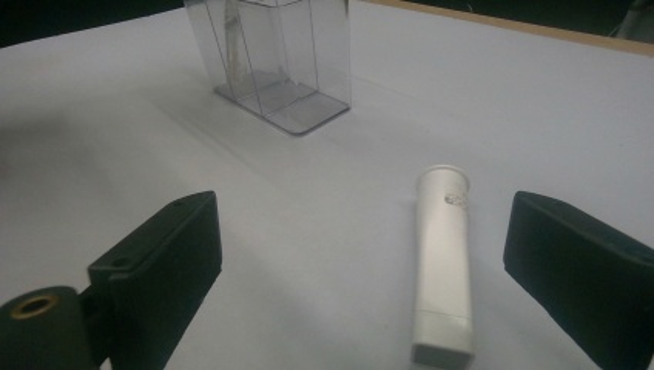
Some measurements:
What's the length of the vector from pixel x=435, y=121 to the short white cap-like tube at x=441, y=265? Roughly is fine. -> 6 inches
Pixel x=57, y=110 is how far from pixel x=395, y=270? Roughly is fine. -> 13 inches
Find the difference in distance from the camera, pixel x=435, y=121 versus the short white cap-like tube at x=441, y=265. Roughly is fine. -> 5 inches
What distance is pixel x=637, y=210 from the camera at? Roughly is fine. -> 7 inches
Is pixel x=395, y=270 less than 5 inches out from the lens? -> no
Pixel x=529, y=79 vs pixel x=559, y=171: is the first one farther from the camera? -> yes
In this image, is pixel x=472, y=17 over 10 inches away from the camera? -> yes
